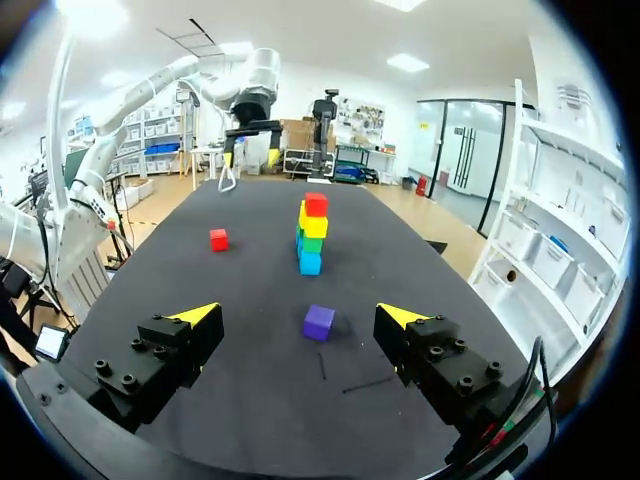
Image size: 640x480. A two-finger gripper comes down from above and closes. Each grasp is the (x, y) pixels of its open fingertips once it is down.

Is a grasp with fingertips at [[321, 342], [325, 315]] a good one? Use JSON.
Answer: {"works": true}

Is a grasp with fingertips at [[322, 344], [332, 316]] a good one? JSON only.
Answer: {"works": true}

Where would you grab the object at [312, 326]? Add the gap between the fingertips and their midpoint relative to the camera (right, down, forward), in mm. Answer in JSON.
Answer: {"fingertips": [[297, 320], [339, 332]], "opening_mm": 52, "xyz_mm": [13, 112, 234]}

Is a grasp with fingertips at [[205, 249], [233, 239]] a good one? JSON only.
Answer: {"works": true}

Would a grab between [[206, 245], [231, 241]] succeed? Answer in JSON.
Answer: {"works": true}

